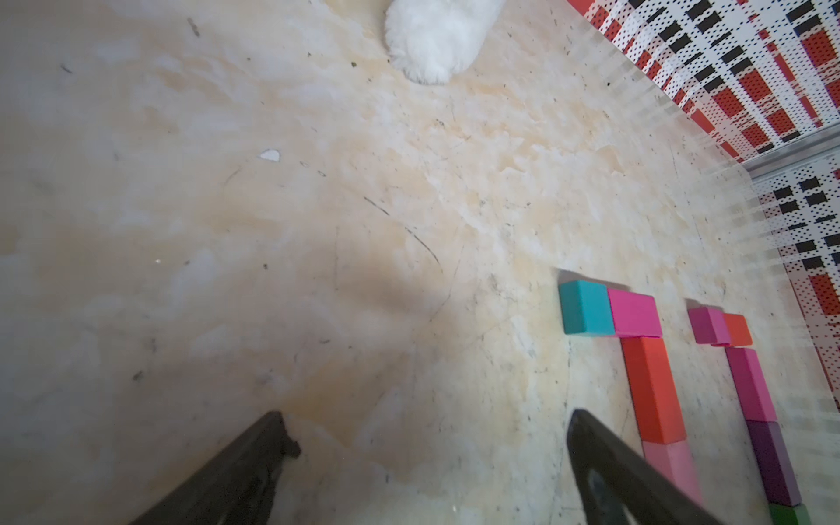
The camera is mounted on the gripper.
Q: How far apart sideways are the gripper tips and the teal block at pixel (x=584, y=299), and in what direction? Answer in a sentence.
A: With respect to the gripper tips, the lateral displacement of the teal block at pixel (x=584, y=299) is 0.096 metres right.
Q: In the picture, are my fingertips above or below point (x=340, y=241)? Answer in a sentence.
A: The fingertips appear below point (x=340, y=241) in the picture.
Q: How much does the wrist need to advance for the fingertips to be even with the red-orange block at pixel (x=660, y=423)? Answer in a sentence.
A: The forward offset of the red-orange block at pixel (x=660, y=423) from the gripper's fingertips along the tool axis is 0.058 metres.
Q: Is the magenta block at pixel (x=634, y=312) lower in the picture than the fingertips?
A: No.
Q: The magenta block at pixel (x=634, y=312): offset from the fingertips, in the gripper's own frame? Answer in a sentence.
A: Using the gripper's own axes, the move from the fingertips to the magenta block at pixel (x=634, y=312) is 0.144 metres right, 0.033 metres down and 0.102 metres forward.
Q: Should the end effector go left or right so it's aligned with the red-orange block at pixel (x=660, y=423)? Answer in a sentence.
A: The red-orange block at pixel (x=660, y=423) is positioned to the gripper's right.
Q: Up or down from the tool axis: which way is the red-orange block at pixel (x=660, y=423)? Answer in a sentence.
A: For pointing at the red-orange block at pixel (x=660, y=423), the required vertical shift in the gripper's own frame is down.
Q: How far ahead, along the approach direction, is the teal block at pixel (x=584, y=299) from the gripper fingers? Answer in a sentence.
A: For the fingertips to be even with the teal block at pixel (x=584, y=299), the arm must advance 0.086 metres.
